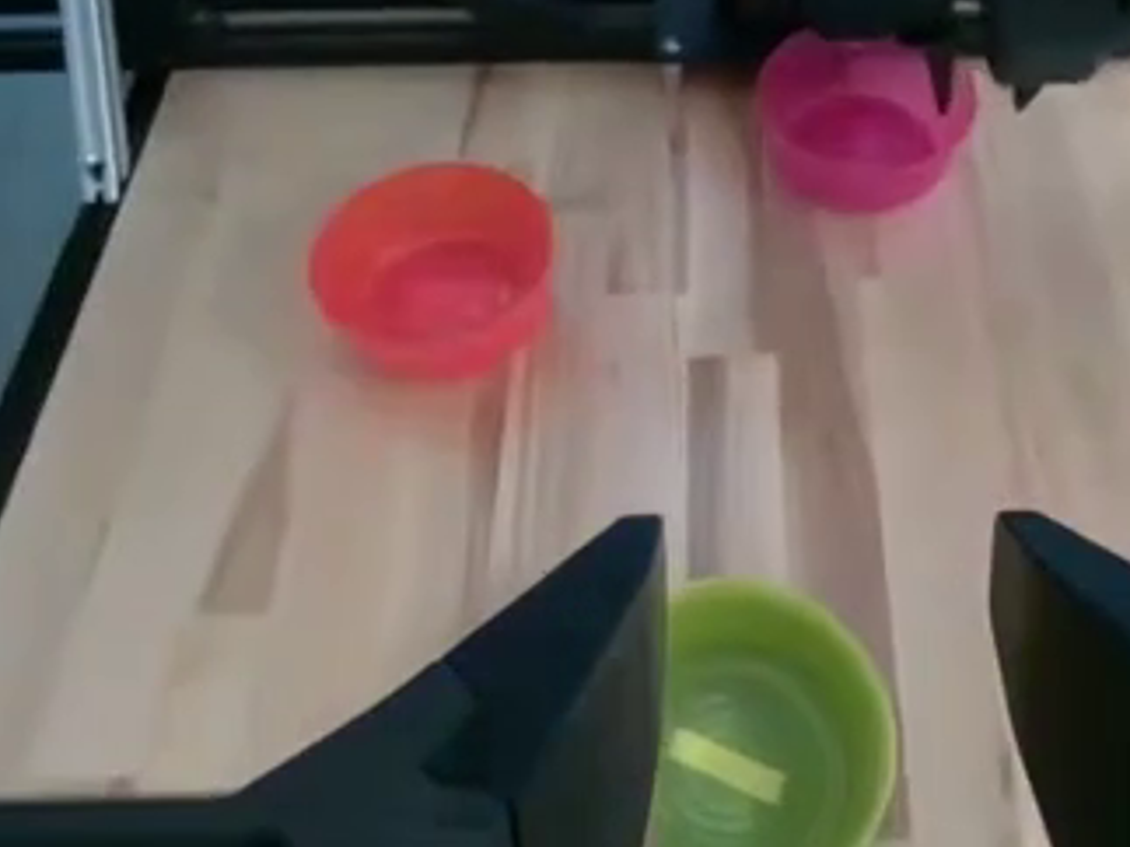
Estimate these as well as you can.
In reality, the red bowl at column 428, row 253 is 11.9 centimetres wide.
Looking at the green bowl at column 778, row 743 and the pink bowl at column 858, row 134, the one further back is the pink bowl.
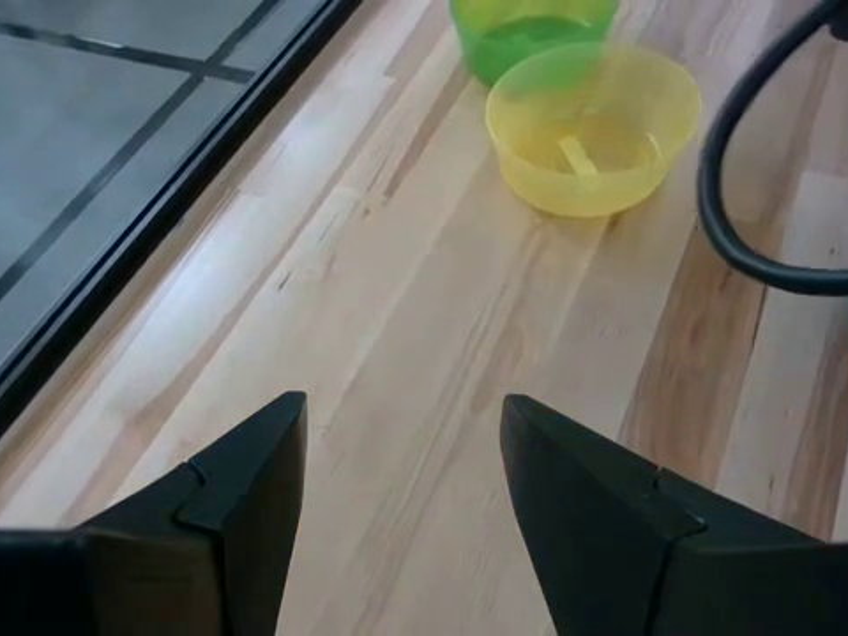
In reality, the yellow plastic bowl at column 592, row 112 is 11.3 centimetres wide.
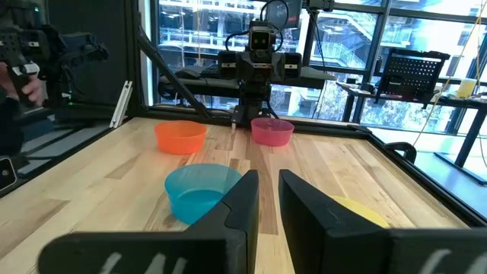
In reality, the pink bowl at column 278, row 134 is 10.7 centimetres wide.
